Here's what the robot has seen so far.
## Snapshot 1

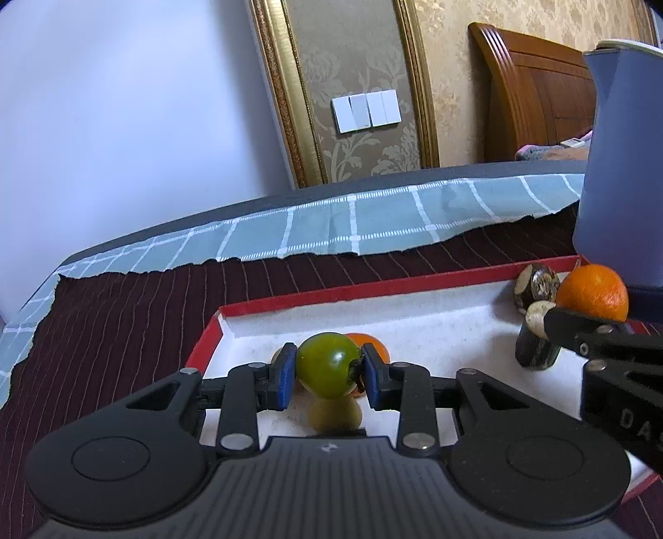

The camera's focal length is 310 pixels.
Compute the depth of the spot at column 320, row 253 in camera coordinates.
Approximately 14.0in.
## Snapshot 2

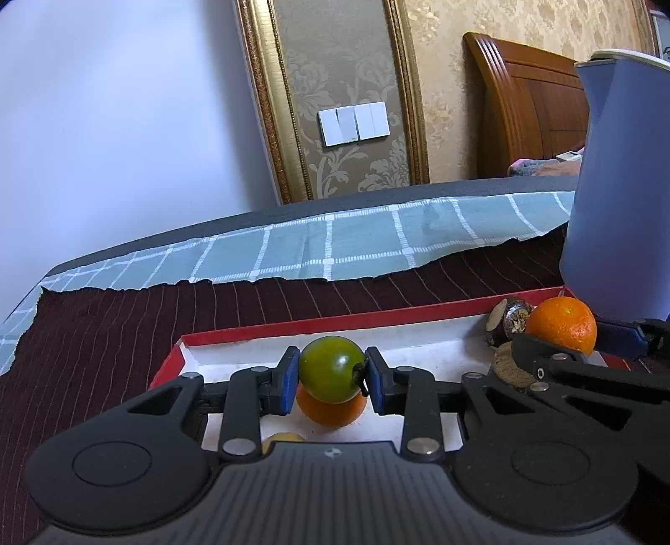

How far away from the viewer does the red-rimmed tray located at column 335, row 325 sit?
Approximately 8.8in.
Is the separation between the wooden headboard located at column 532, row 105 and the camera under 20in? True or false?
False.
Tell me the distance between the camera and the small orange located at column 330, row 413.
Approximately 6.4in.
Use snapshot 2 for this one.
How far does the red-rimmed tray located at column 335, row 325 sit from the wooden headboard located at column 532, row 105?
Approximately 40.0in.
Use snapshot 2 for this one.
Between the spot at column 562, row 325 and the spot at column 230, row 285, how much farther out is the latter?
Approximately 8.6in.
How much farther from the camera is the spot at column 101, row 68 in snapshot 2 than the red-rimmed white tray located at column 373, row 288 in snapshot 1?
10.7in.
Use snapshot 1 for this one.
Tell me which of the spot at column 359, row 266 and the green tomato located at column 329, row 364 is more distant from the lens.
The spot at column 359, row 266.
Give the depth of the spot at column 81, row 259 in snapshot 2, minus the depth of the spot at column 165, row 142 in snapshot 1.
-4.3in.
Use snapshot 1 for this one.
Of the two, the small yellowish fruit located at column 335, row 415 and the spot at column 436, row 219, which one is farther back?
The spot at column 436, row 219.
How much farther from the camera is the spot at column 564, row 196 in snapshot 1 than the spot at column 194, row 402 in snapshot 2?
10.6in.
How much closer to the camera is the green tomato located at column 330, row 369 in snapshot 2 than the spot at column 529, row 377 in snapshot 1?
1.2in.
